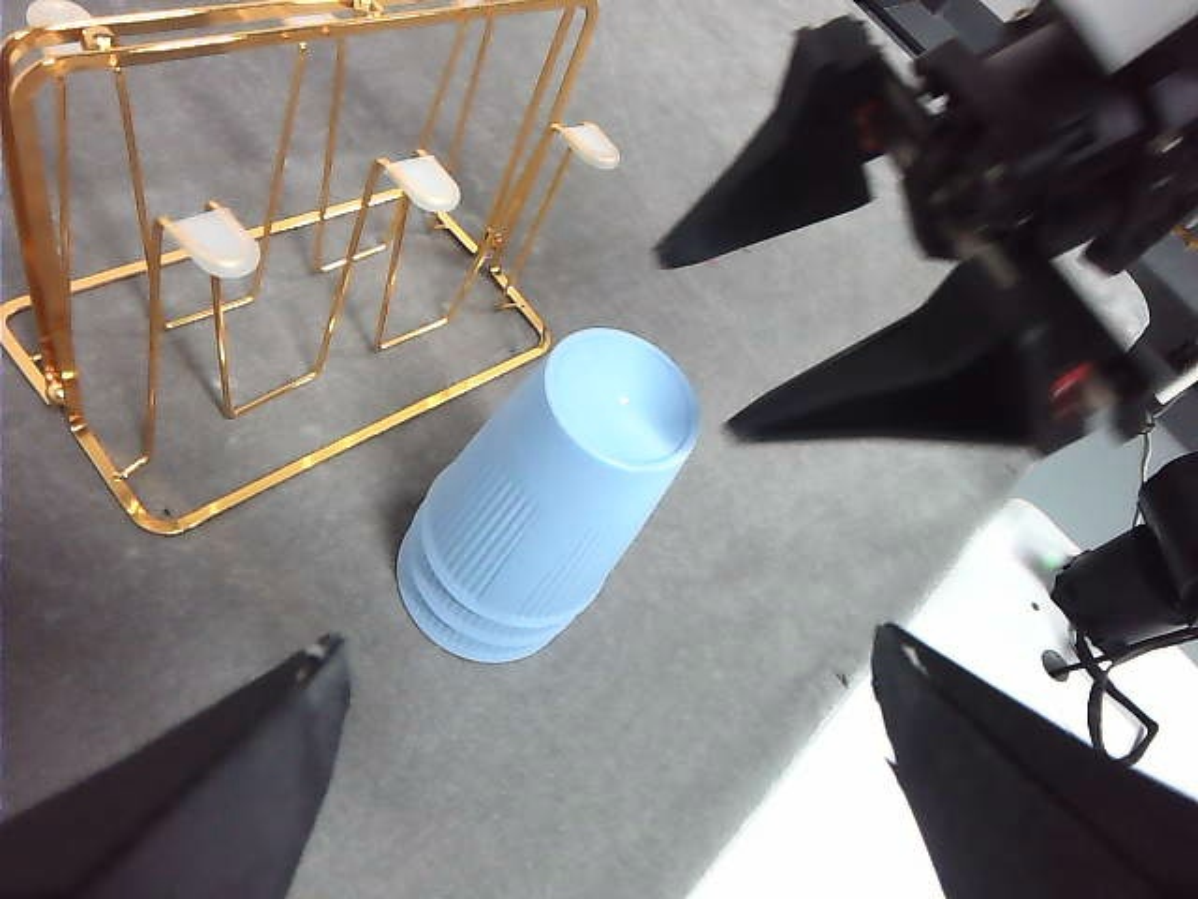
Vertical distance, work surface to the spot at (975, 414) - 22 cm
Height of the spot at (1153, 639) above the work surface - 4 cm
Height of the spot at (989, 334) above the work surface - 24 cm
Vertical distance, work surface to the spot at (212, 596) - 0 cm
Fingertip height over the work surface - 24 cm
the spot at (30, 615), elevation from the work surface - 0 cm
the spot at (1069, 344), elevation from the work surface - 25 cm
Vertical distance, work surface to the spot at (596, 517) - 12 cm
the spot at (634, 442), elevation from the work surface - 15 cm
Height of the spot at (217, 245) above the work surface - 14 cm
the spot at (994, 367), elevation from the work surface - 23 cm
